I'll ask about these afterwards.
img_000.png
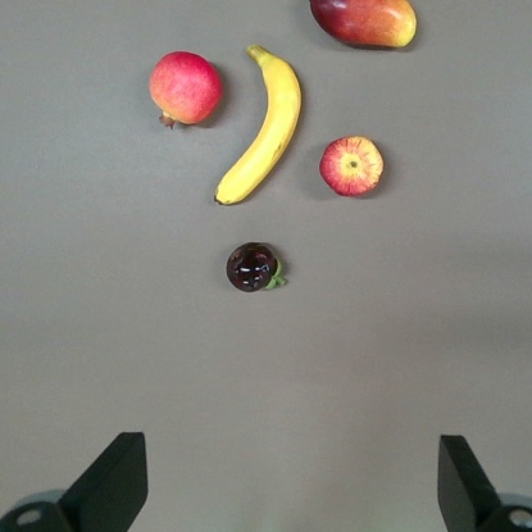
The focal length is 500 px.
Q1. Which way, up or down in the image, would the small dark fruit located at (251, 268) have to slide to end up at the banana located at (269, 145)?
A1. up

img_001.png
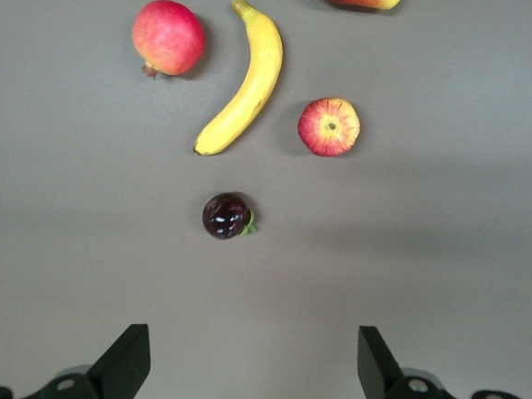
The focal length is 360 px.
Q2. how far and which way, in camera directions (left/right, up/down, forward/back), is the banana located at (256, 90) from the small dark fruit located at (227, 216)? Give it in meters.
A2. 0.037 m right, 0.150 m up, 0.026 m back

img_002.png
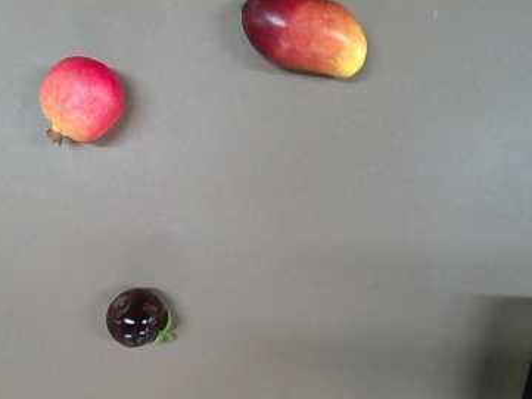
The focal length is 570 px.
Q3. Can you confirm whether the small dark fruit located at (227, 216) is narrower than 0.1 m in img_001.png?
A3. yep

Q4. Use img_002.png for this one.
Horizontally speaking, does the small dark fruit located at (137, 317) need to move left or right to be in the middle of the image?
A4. right

